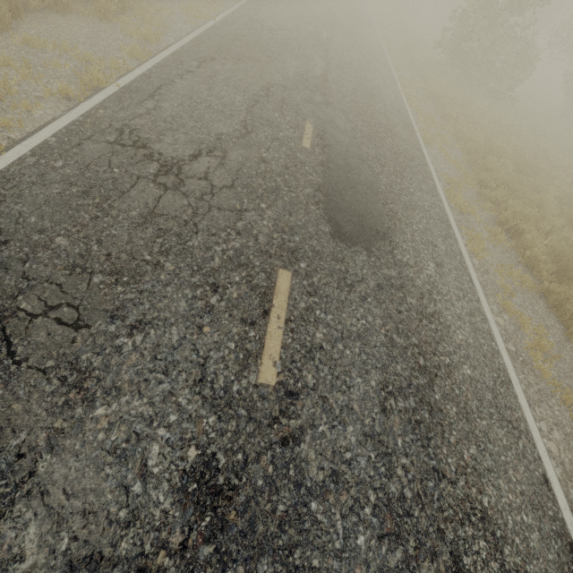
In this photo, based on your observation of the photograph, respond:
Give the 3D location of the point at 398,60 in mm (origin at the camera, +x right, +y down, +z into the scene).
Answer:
(6168, -12409, 15727)

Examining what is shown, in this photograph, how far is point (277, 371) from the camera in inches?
114

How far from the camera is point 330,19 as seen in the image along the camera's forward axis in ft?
50.7

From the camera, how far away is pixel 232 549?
2023 mm

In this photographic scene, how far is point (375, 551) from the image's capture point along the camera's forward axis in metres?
2.30

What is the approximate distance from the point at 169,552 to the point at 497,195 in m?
10.00

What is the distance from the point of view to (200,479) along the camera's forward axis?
220 cm

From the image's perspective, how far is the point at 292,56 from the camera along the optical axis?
930cm

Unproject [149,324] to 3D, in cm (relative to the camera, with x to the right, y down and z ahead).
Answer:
(-132, 37, 277)

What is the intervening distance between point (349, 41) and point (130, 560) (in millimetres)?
18384

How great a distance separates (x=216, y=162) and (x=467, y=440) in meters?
5.11

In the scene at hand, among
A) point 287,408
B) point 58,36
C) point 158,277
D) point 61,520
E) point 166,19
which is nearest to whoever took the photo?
point 61,520

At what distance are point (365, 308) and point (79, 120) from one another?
5.06 meters

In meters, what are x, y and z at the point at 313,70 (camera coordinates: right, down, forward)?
(0.87, -6.92, 9.16)

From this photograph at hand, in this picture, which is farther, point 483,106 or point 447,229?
point 483,106

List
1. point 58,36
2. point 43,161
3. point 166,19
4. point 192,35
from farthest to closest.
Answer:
point 166,19
point 192,35
point 58,36
point 43,161

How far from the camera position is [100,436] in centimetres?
216

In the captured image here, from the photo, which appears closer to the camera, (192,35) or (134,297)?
(134,297)

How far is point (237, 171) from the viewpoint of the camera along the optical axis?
15.4 feet

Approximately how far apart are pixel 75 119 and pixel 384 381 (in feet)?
18.7

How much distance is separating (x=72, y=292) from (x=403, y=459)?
3.59 metres

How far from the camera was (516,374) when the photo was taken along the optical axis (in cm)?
423

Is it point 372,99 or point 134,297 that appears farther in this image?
point 372,99
